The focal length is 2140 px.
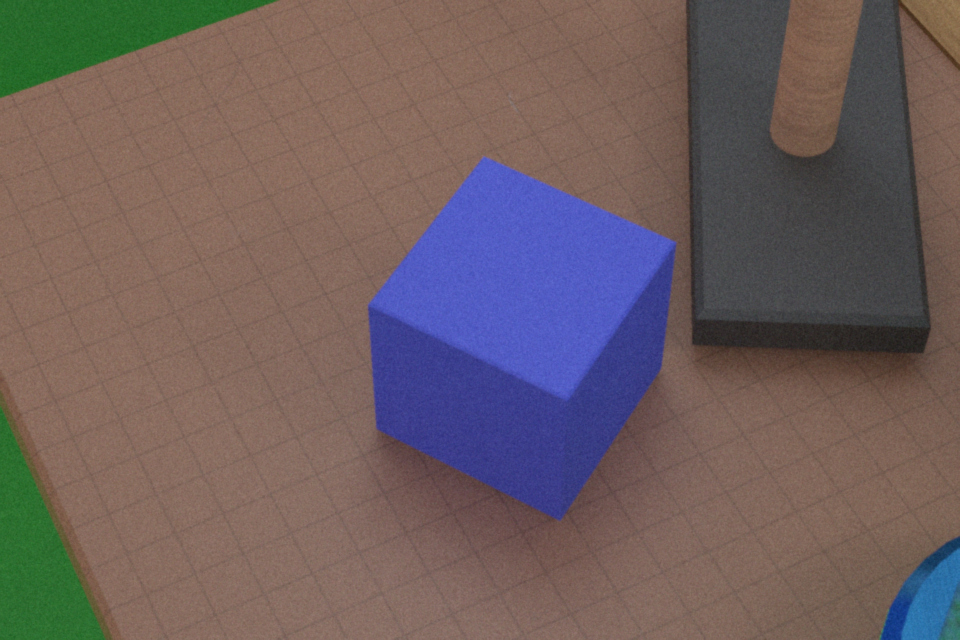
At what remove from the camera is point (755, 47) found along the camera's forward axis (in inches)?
23.09

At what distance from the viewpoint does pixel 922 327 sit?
0.532 m

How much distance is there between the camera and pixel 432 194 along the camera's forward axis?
0.578 meters

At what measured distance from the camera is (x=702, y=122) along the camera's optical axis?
570 mm

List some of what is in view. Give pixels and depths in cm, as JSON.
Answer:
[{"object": "cube", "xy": [520, 335], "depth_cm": 48.4}]

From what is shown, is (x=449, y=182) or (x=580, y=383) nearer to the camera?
(x=580, y=383)

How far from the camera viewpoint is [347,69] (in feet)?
1.985

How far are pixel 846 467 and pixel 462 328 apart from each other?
10.8 centimetres

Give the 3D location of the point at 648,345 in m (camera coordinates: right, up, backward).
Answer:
(0.041, -0.006, -0.520)

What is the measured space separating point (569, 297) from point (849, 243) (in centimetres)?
9.3

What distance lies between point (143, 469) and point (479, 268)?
0.100 m

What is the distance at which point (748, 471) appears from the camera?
0.525m

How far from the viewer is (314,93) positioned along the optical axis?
599mm

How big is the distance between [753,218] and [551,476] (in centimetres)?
9.6

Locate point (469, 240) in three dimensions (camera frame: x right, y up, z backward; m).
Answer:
(-0.002, 0.019, -0.501)

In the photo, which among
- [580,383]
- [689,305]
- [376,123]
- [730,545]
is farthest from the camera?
[376,123]

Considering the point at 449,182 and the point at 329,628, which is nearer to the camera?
the point at 329,628

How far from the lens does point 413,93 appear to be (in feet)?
1.967
